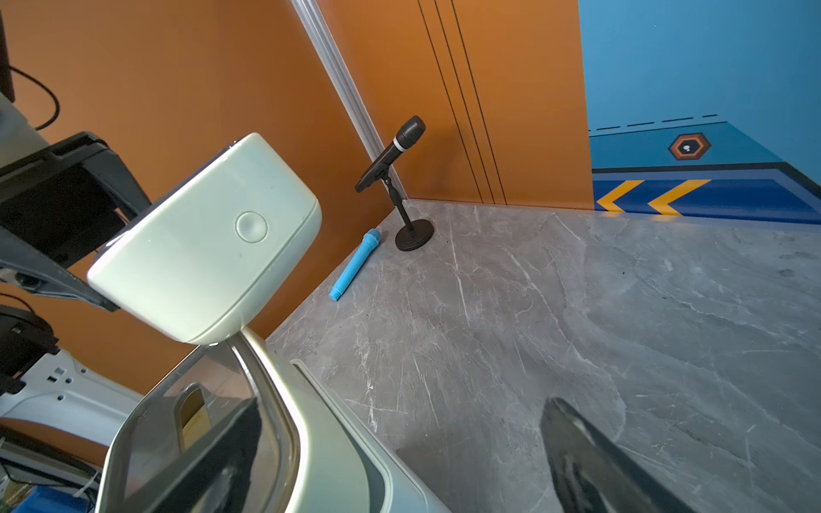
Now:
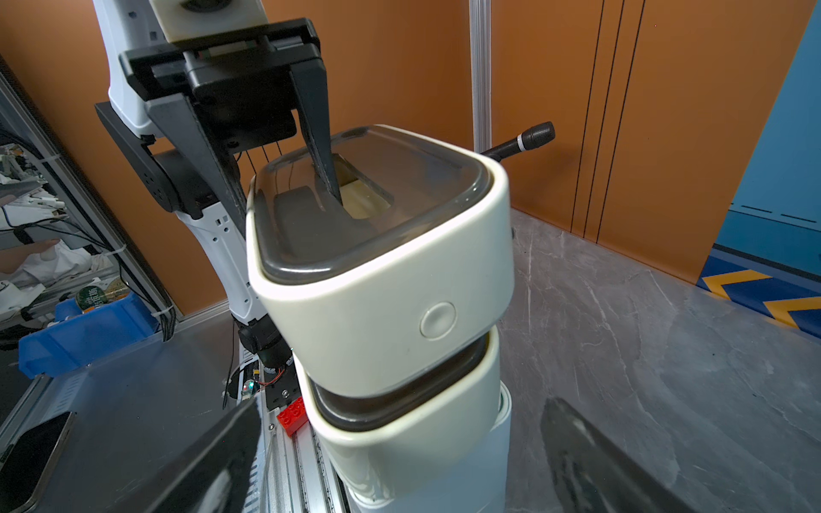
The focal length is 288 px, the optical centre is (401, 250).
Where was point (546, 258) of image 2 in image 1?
[466, 240]
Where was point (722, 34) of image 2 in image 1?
out of view
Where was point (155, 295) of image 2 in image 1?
[70, 474]
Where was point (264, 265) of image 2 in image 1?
moved
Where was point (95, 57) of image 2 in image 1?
out of view
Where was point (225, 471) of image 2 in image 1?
on the gripper
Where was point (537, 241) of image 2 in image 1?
[455, 226]
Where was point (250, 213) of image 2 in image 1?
moved
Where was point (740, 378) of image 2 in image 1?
[649, 285]
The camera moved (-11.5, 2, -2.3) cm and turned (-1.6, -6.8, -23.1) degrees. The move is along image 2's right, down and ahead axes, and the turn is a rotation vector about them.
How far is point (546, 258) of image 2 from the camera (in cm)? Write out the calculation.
Match in image 1: (466, 240)
Lens distortion: small
Without the rotation = (466, 240) rotated by (1.6, 6.8, 23.1) degrees = (502, 266)
Disparity in x = 502 - 546 = -44 px
Pixels from centre = 502 - 401 = 101 px
Depth = (focal length · move right - pixels from centre · move ahead) / disparity = (288 · (-11.5) - 101 · (-2.3)) / (-44) = (-3312 - (-232.3)) / (-44) = -3079.7 / (-44) = 70.0 cm
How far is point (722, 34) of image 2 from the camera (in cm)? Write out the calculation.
Match in image 1: out of view, so can't triangulate
Depth ≈ 44.4 cm
